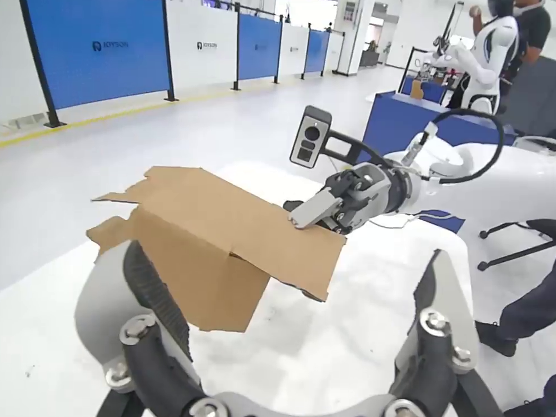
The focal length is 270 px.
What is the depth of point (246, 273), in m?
0.209
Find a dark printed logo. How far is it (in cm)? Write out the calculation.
Pixel: (97, 45)
Endpoints: (92, 46), (128, 46)
Span in the image = 128 − 92 = 36 px
Actual span ≈ 31.4 cm
Depth = focal length × actual span ÷ span in the image = 270 × 31.4 ÷ 36 = 235.5 cm
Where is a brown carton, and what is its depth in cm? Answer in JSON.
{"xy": [215, 243], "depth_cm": 19.7}
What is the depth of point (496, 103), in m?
1.845
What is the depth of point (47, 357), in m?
0.268
